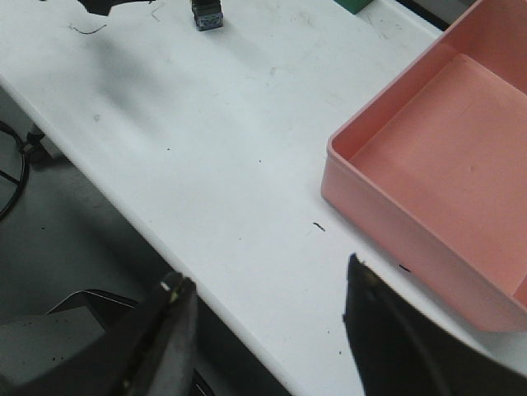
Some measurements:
The Euclidean distance from the gripper fingertips to the pink bin @ (426, 167) is 407 mm.
